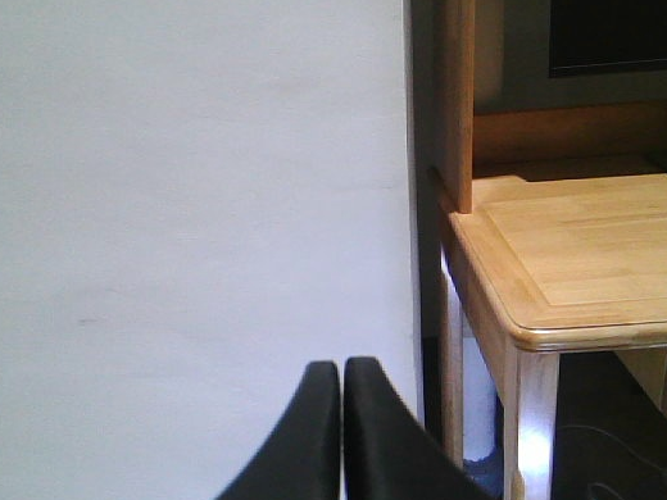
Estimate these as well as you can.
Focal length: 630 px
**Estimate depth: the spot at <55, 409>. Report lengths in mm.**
approx. 933 mm

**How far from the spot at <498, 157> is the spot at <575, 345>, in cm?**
approx. 51.5 cm

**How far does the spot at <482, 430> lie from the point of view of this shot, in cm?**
approx. 123.5 cm

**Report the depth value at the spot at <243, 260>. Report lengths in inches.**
approx. 33.0 in

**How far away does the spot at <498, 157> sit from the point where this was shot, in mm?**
approx. 1001 mm

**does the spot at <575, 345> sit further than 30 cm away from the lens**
yes

